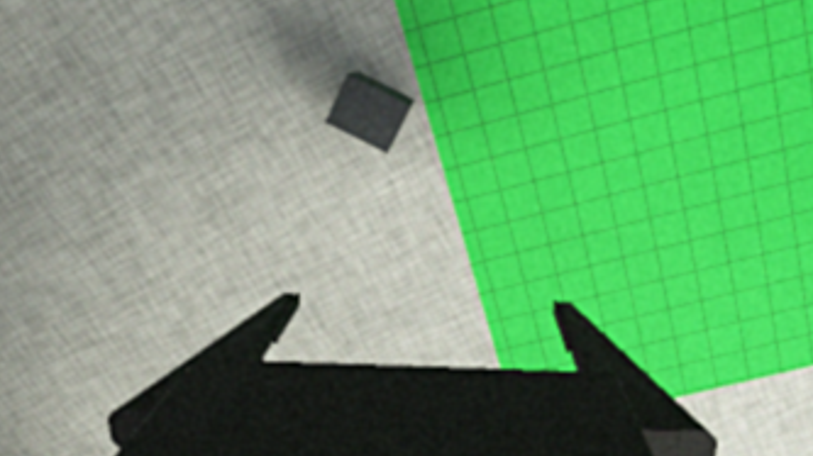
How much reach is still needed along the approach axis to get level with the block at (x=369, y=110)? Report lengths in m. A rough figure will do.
It's 0.10 m.
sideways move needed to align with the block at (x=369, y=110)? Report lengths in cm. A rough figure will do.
Estimate: 3 cm left.
